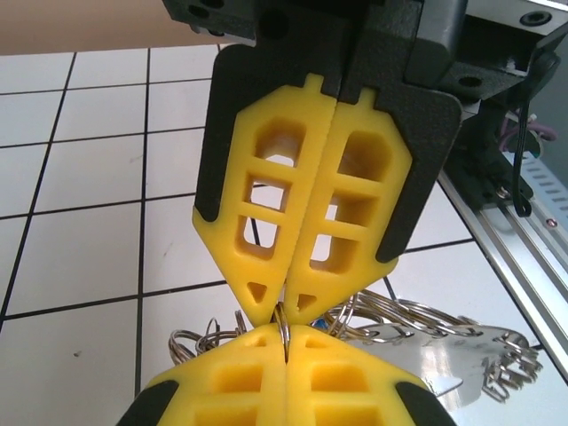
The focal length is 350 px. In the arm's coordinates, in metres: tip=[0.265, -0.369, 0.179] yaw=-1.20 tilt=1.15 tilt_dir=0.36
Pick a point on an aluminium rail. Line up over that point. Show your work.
Aluminium rail: at (524, 240)
Going straight down, the gripper lands: below the picture
Offset right in the picture ~ 0.231 m
Offset up in the picture ~ 0.159 m
Picture right, in the arm's axes = (cos(yaw), sin(yaw)) = (cos(-1.20), sin(-1.20)) = (0.362, -0.932)
Picture up, in the arm's axes = (-sin(yaw), cos(yaw)) = (0.932, 0.362)
Move = offset right * picture right + offset up * picture up = 0.231 * (0.362, -0.932) + 0.159 * (0.932, 0.362) = (0.232, -0.158) m
Goal = tip + move = (0.265, -0.369) + (0.232, -0.158) = (0.497, -0.527) m
Length of the move = sqrt(0.232**2 + (-0.158)**2) = 0.281 m
Lined up before the move (within 0.02 m)? 0.281 >= 0.02, so no
